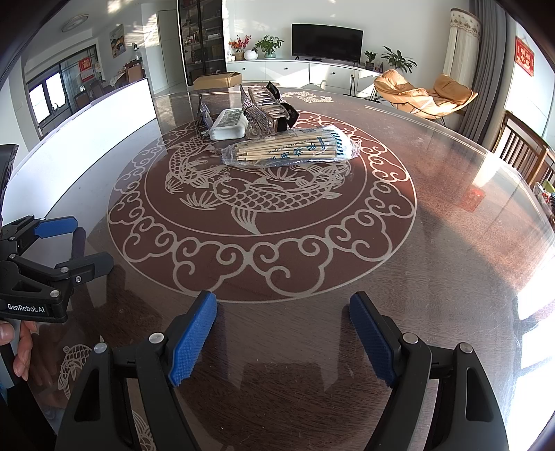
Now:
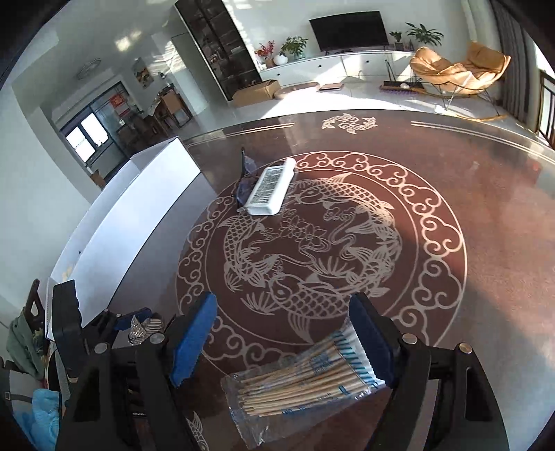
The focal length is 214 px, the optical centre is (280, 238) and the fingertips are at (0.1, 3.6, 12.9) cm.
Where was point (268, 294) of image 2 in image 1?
[211, 193]
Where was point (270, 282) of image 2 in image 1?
[215, 184]
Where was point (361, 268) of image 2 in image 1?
[311, 177]
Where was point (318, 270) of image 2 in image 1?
[267, 175]
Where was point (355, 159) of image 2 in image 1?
[309, 115]
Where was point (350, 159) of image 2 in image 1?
[304, 115]
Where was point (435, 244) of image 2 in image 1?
[383, 173]
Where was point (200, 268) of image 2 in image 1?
[139, 180]
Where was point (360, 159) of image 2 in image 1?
[314, 116]
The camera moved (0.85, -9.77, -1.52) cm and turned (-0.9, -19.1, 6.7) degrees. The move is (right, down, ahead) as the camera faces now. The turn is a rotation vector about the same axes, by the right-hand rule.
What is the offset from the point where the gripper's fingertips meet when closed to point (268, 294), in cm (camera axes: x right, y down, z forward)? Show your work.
Same point in image 1: (211, 193)
Lens distortion: small
Corrected for the turn = (211, 193) rotated by (0.9, 19.1, -6.7) degrees = (280, 196)
Disparity in y = 196 - 294 = -98 px
Pixels from centre = 196 - 238 = -42 px
Depth = (focal length * move down - pixels from centre * move ahead) / disparity = (214 * (-9.77) - (-42) * (-1.52)) / (-98) = (-2090.78 - 63.84) / (-98) = -2154.62 / (-98) = 22.0 cm
Right of the camera = (x - centre x) * depth / focal length = (268 - 280) * 22.0 / 214 = -1.2 cm
Down from the camera = (y - centre y) * depth / focal length = (294 - 238) * 22.0 / 214 = 5.8 cm
From the fingertips = (right, down, depth) - fingertips = (-1.2, 5.8, 22.0) - (0.1, 3.6, 12.9) = (-1.3, 2.2, 9.1) cm
Between the fingers? no
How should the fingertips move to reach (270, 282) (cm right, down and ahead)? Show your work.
Same point in image 1: (215, 184)
Lens distortion: small
Corrected for the turn = (215, 184) rotated by (0.9, 19.1, -6.7) degrees = (282, 187)
Disparity in y = 187 - 282 = -95 px
Pixels from centre = 187 - 238 = -51 px
Depth = (focal length * move down - pixels from centre * move ahead) / disparity = (214 * (-9.77) - (-51) * (-1.52)) / (-95) = (-2090.78 - 77.52) / (-95) = -2168.3 / (-95) = 22.8 cm
Right of the camera = (x - centre x) * depth / focal length = (270 - 280) * 22.8 / 214 = -1.1 cm
Down from the camera = (y - centre y) * depth / focal length = (282 - 238) * 22.8 / 214 = 4.7 cm
From the fingertips = (right, down, depth) - fingertips = (-1.1, 4.7, 22.8) - (0.1, 3.6, 12.9) = (-1.2, 1.1, 9.9) cm
Between the fingers? no
